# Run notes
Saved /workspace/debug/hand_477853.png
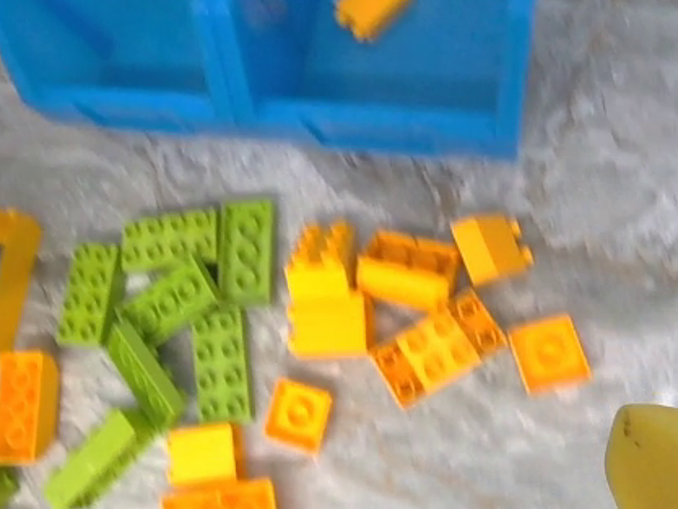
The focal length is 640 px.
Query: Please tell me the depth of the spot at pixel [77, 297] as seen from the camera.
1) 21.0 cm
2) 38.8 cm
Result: 2
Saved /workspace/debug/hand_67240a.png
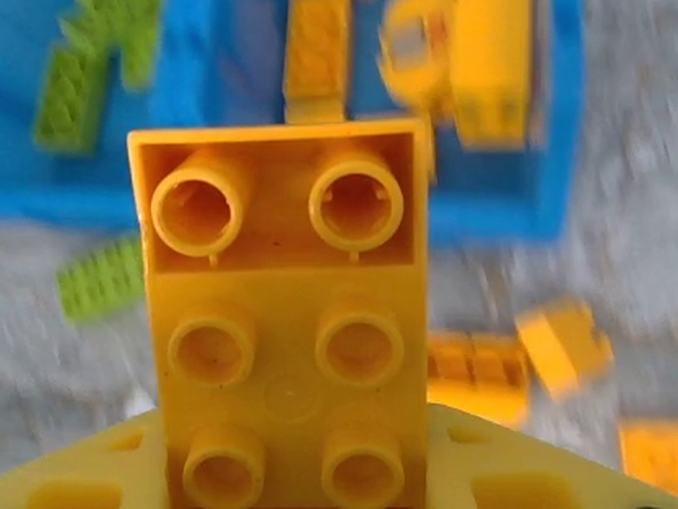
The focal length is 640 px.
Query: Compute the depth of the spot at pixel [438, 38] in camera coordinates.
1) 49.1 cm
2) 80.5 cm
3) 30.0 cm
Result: 3
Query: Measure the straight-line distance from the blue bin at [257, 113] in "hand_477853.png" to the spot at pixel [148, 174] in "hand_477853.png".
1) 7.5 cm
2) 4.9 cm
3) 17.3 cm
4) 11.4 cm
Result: 4
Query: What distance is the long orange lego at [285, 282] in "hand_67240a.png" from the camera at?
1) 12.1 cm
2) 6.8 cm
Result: 2
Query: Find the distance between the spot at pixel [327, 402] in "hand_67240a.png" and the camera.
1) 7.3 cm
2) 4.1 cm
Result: 1
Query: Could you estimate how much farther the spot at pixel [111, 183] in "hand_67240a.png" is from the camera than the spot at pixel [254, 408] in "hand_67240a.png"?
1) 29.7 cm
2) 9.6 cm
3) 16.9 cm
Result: 1
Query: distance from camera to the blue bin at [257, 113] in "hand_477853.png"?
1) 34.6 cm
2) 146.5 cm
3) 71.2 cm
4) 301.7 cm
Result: 1
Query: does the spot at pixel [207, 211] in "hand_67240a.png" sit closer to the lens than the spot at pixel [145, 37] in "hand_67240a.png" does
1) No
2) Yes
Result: 2
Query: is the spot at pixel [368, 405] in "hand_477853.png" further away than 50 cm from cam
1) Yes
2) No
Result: 2
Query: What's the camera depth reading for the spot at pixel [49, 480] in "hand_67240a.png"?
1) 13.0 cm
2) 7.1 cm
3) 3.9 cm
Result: 2
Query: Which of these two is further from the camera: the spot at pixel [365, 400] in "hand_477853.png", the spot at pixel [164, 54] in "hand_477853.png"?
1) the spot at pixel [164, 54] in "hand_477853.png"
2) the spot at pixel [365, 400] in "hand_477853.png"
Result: 1
